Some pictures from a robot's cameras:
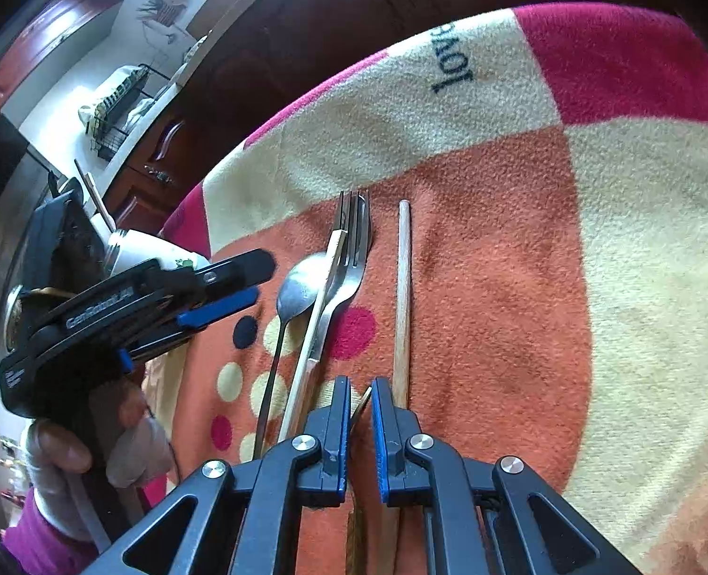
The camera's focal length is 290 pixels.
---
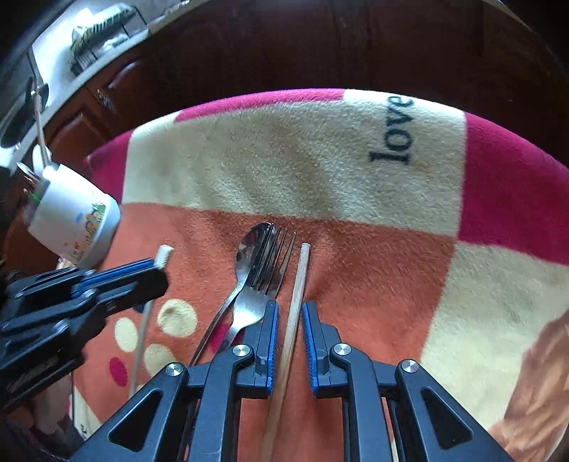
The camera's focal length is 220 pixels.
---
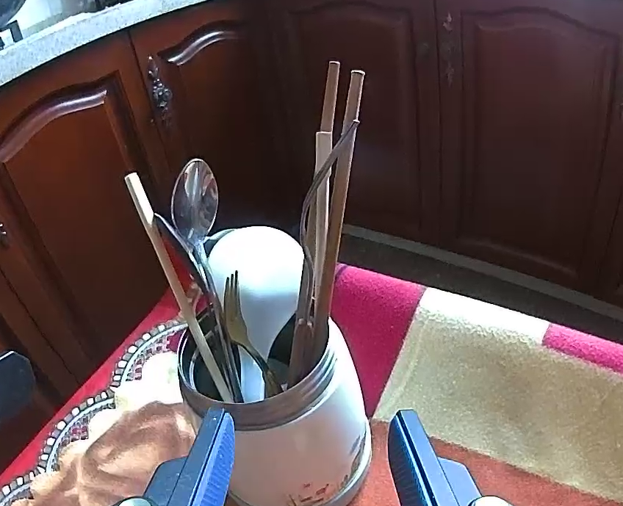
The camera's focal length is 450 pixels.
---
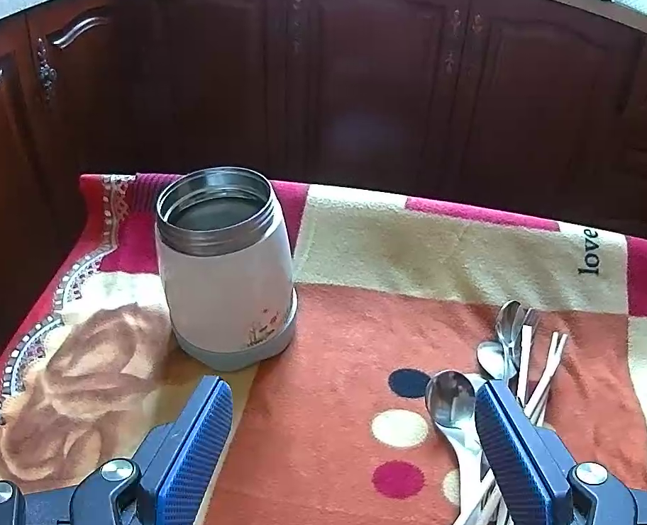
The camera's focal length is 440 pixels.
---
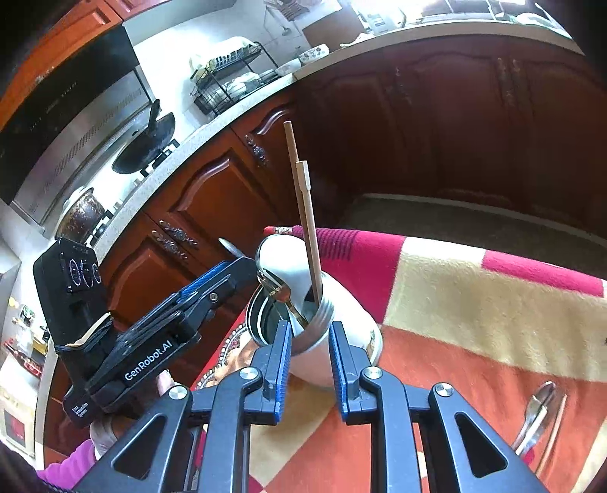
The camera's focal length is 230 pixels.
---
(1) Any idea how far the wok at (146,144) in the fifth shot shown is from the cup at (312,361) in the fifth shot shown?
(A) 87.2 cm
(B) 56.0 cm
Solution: A
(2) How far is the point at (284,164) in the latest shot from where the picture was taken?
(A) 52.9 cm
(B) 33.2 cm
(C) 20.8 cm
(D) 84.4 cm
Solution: D
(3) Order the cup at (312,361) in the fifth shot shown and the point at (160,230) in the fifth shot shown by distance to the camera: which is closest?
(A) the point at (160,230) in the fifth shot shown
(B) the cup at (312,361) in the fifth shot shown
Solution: B
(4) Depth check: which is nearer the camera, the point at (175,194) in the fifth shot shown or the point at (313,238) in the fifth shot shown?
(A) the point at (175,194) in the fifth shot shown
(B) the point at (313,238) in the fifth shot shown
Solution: B
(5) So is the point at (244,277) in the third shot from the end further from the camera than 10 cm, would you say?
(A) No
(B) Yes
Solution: B
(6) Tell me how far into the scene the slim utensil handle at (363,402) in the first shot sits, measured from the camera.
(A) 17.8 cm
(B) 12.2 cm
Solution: B
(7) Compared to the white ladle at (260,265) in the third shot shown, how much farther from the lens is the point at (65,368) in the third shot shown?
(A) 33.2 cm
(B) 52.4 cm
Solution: B
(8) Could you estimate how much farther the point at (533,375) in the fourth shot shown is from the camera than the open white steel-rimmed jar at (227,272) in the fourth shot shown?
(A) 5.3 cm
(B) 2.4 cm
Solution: A
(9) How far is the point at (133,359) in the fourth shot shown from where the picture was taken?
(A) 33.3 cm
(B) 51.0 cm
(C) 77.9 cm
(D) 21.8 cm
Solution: A
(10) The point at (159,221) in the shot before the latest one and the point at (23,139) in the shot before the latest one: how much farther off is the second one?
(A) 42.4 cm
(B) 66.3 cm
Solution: A
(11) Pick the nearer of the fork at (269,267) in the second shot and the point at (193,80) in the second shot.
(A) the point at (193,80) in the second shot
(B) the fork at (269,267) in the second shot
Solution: B
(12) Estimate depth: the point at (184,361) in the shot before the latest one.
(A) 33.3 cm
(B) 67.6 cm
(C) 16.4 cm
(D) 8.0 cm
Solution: A
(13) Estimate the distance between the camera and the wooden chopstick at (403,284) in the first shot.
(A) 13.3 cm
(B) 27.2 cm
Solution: A
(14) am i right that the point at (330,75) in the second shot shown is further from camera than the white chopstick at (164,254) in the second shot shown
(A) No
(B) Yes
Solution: B
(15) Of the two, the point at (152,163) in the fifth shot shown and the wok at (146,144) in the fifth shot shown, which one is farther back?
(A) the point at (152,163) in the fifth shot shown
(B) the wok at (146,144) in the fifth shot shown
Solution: A
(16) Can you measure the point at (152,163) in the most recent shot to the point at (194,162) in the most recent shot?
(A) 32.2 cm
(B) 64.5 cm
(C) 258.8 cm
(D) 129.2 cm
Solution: A
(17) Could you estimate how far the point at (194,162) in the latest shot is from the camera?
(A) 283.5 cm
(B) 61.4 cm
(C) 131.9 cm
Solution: B
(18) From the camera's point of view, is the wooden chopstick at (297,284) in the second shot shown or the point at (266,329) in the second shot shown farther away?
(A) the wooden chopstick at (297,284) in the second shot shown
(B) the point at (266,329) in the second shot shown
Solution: A
